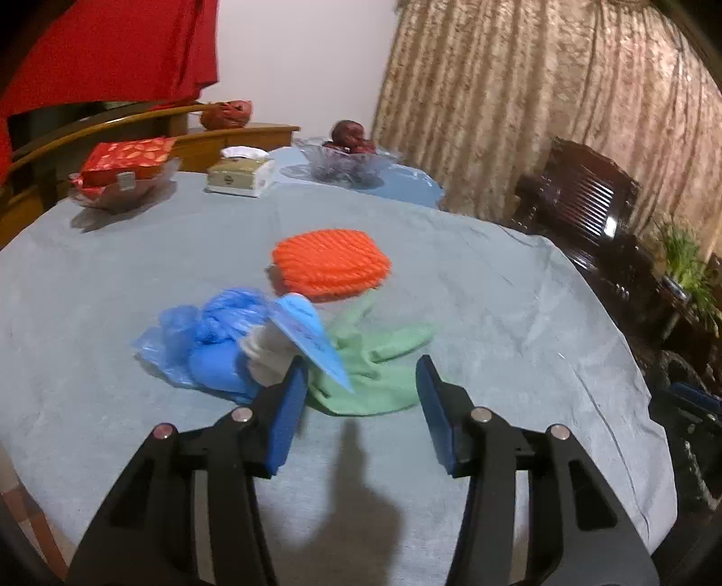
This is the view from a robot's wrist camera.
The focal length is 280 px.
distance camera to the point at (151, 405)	0.14 m
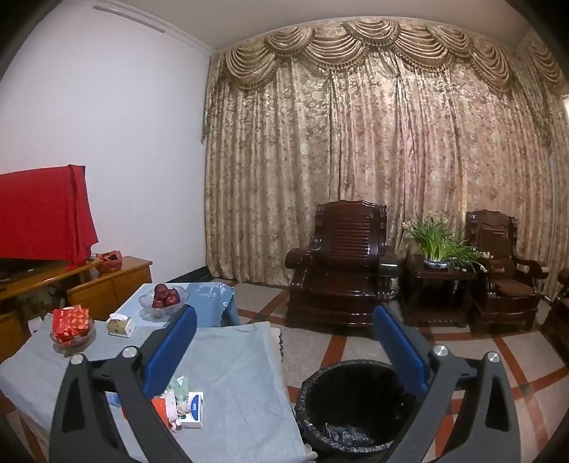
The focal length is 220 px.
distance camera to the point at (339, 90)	1.96 m
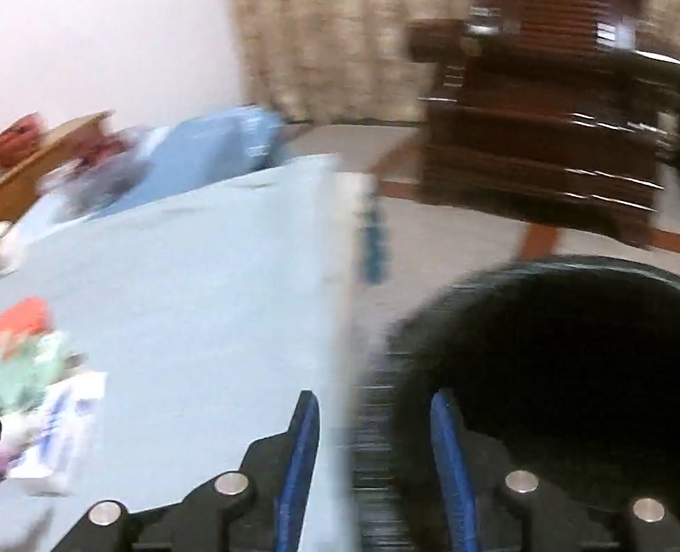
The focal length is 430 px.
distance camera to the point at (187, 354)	0.38 m
